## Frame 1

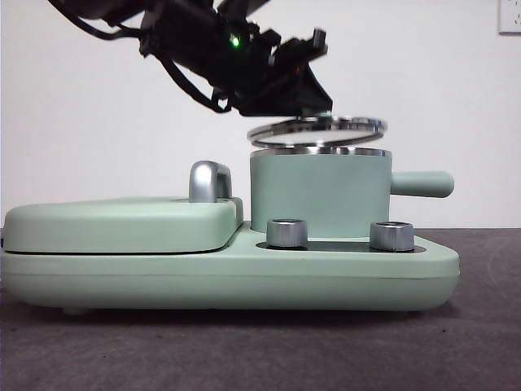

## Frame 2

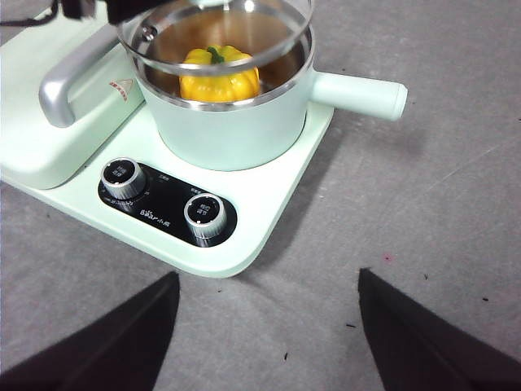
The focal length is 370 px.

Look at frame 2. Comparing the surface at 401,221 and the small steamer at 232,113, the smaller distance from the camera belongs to the small steamer at 232,113.
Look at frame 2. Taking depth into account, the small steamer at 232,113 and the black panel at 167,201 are 103 mm apart.
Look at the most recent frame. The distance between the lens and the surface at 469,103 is 470 mm.
